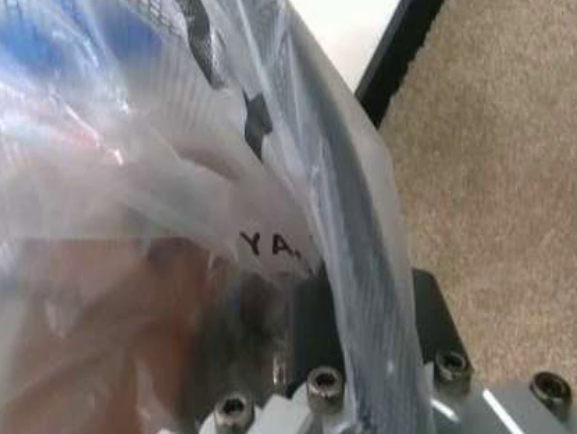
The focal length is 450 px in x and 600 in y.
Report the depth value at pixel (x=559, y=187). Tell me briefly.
Pixel (x=559, y=187) is at a depth of 0.373 m.
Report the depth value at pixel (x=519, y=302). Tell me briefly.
Pixel (x=519, y=302) is at a depth of 0.374 m.
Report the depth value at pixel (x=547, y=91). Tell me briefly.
Pixel (x=547, y=91) is at a depth of 0.397 m.
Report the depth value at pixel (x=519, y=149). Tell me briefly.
Pixel (x=519, y=149) is at a depth of 0.402 m.
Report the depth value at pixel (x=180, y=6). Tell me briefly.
Pixel (x=180, y=6) is at a depth of 0.115 m.
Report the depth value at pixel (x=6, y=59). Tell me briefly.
Pixel (x=6, y=59) is at a depth of 0.144 m.
